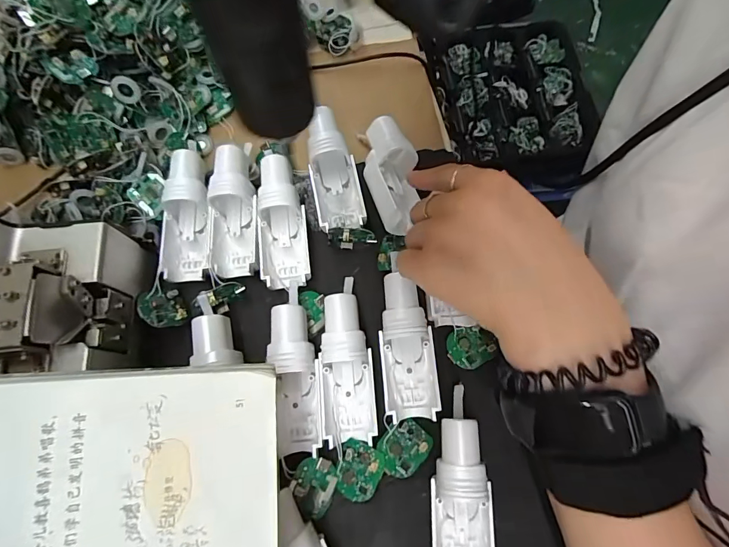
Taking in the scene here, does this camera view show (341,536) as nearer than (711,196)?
No

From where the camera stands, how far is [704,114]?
184mm

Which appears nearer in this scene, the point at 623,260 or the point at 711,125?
the point at 711,125

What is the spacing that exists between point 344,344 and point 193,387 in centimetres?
8.9

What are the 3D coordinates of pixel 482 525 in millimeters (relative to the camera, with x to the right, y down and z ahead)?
(71, 152, 245)

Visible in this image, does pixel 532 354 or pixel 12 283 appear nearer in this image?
pixel 532 354

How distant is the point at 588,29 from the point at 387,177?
4.741 feet

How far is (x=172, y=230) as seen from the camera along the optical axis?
30.2cm

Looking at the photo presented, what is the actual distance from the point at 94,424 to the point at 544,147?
0.731m

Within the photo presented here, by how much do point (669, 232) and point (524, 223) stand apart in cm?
6.8

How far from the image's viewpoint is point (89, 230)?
0.802 ft

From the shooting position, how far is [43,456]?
0.165m

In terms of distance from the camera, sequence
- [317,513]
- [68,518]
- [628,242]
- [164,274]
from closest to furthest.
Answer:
[68,518], [628,242], [317,513], [164,274]

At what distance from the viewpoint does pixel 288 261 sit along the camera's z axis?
300 mm

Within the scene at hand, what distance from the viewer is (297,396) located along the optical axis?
262 millimetres

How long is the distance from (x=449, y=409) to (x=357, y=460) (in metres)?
0.067

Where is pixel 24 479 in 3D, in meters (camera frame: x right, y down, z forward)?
(-0.136, 0.082, 0.162)

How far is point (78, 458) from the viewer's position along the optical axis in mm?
169

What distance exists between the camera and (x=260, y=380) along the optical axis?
0.654ft

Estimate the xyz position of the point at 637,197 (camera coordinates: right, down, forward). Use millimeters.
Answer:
(138, -38, 204)

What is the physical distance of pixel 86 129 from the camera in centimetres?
32.1

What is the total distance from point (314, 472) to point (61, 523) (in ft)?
0.428

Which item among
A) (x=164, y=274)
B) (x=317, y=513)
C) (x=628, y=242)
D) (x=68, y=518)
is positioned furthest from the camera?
(x=164, y=274)
